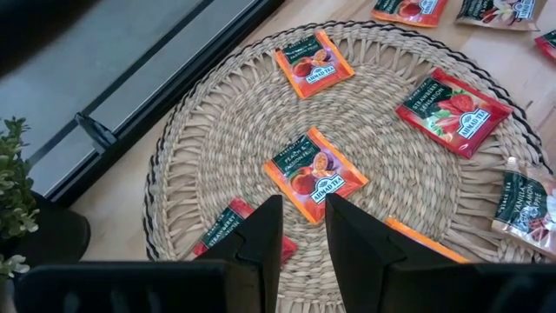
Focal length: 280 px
> Between the orange sachet at [314, 174] and pixel [379, 229], what's the distance? Use cm.
18.3 cm or so.
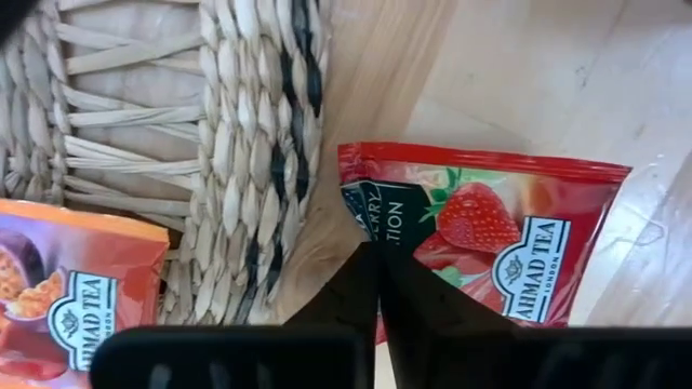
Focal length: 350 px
> Between pixel [642, 219] and the flat red strawberry sachet at [488, 233], what's the distance? Use cm.
5.6 cm or so.
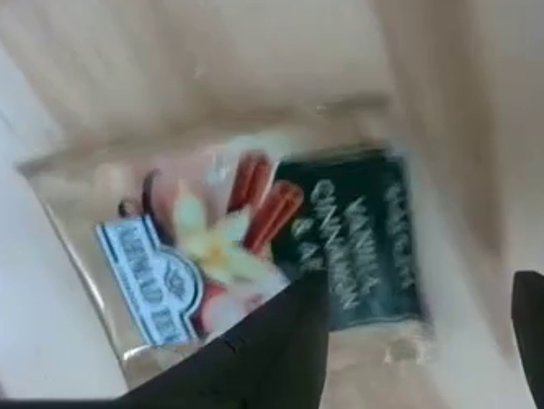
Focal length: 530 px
> Between pixel [355, 0] and the pale tea sachet at [262, 242], what's the distance? Use cm.
5.5 cm or so.
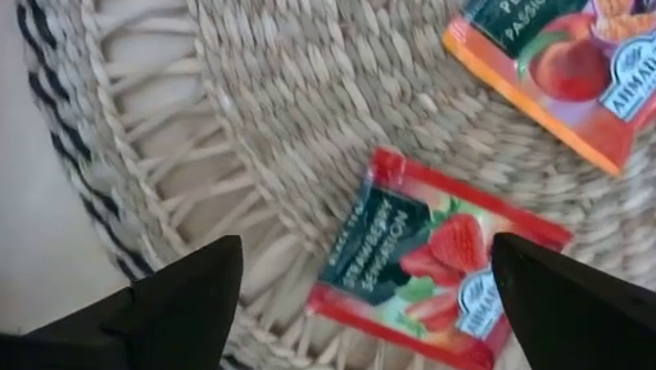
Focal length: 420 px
> Between the strawberry sachet at [434, 267] and pixel [526, 274], what's the distance? Use cm.
5.7 cm or so.
